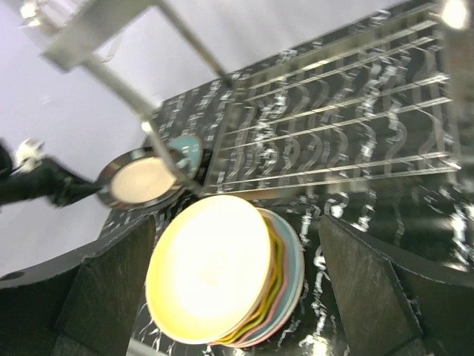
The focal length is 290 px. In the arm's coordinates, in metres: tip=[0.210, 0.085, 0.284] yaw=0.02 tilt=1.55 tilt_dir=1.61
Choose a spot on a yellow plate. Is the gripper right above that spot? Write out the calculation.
Yellow plate: at (207, 275)
Going straight down, the gripper lands at: (380, 321)
Error right in the image ≈ -0.193 m
Error up in the image ≈ 0.070 m
Image right, in the arm's axes = (cos(yaw), sin(yaw)) = (cos(0.02), sin(0.02)) = (1.000, 0.020)
Image up, in the arm's axes = (-sin(yaw), cos(yaw)) = (-0.020, 1.000)
Move = error right · image right + error up · image up = -0.193 · (1.000, 0.020) + 0.070 · (-0.020, 1.000) = (-0.194, 0.066) m
New position = tip + move = (0.210, 0.085) + (-0.194, 0.066) = (0.016, 0.151) m
Length of the move = √((-0.194)² + 0.066²) = 0.205 m
Lined up (within 0.02 m)? 0.205 ≥ 0.02, so no
